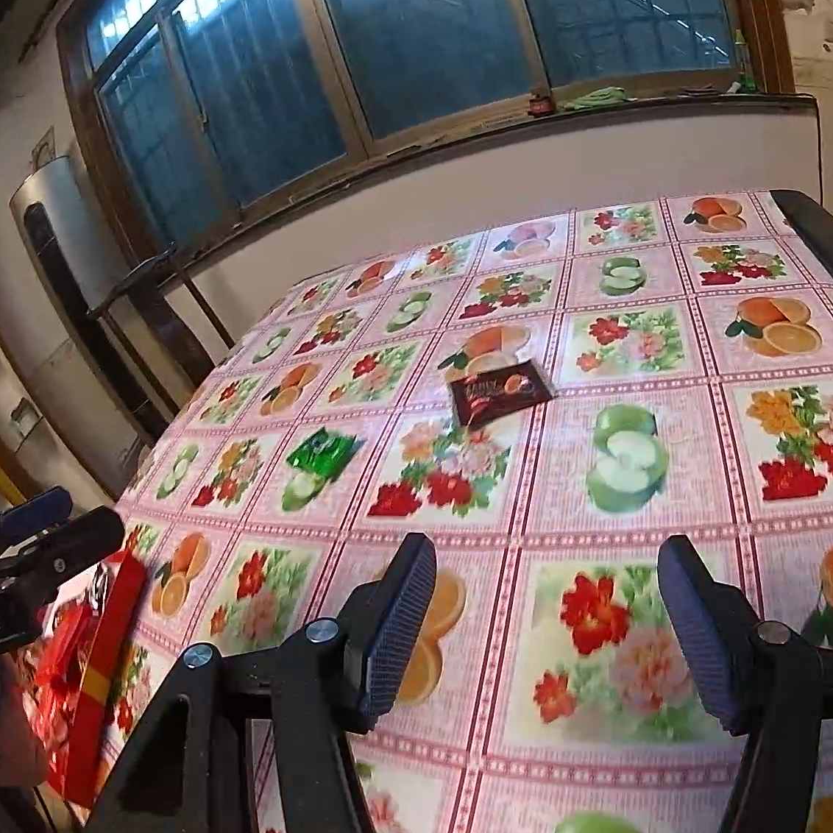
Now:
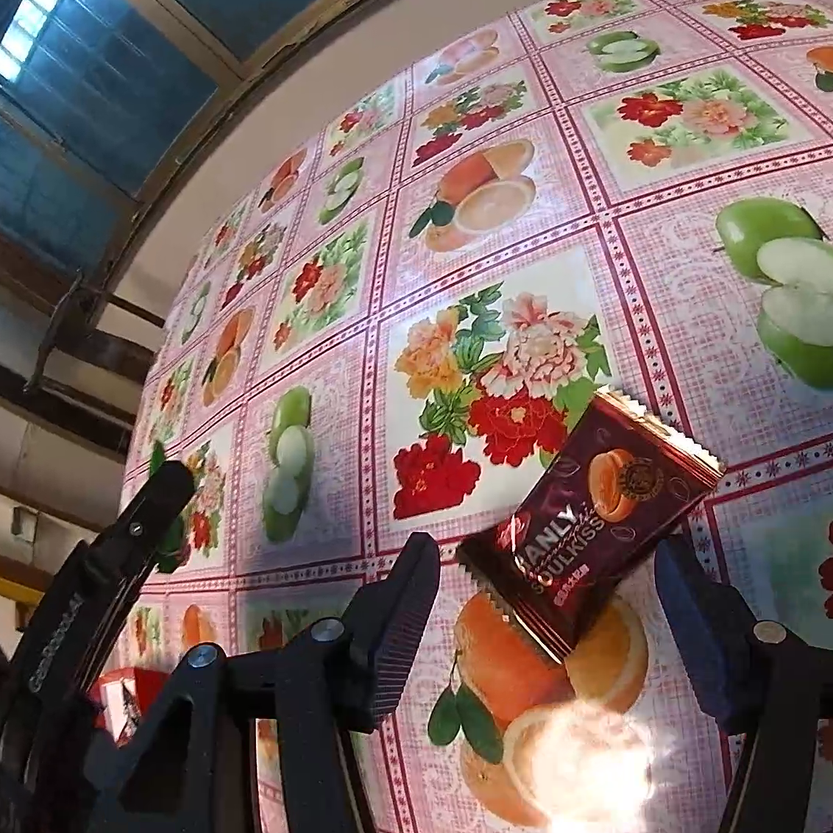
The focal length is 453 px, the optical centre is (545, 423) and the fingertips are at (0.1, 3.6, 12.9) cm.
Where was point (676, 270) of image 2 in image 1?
[562, 435]
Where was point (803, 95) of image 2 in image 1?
[710, 337]
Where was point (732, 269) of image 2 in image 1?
[591, 441]
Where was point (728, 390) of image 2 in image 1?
[556, 499]
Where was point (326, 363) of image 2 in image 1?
[360, 423]
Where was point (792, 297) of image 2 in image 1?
[615, 463]
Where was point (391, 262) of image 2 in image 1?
[420, 379]
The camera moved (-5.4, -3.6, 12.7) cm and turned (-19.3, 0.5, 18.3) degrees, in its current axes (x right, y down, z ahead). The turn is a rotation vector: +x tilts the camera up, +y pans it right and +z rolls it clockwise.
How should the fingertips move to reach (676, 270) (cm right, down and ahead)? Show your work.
Same point in image 1: (562, 435)
Lens distortion: too large to triangulate
Estimated depth ≈ 15.6 cm
Right of the camera ≈ 4.9 cm
Down from the camera ≈ -5.7 cm
Offset = (right, down, depth) - fingertips = (4.9, -5.7, 15.6) - (0.1, 3.6, 12.9) = (4.8, -9.3, 2.7) cm
Between the fingers? no
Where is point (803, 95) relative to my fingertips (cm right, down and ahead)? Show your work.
Same point in image 1: (710, 337)
Lens distortion: too large to triangulate
Estimated depth ≈ 16.1 cm
Right of the camera ≈ 13.6 cm
Down from the camera ≈ -17.3 cm
Offset = (right, down, depth) - fingertips = (13.6, -17.3, 16.1) - (0.1, 3.6, 12.9) = (13.5, -20.9, 3.2) cm
Between the fingers? no
